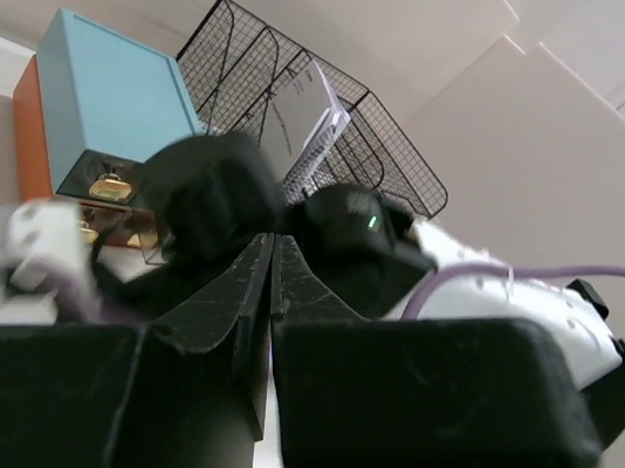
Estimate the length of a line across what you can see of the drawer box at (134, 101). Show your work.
Real size: about 17.4 cm
Edges: (43, 112), (188, 95)
Apparent size = sqrt((188 - 43)^2 + (112 - 95)^2) = 146 px
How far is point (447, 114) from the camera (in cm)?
107.3
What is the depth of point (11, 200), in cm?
49.3
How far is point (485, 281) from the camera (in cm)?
30.2
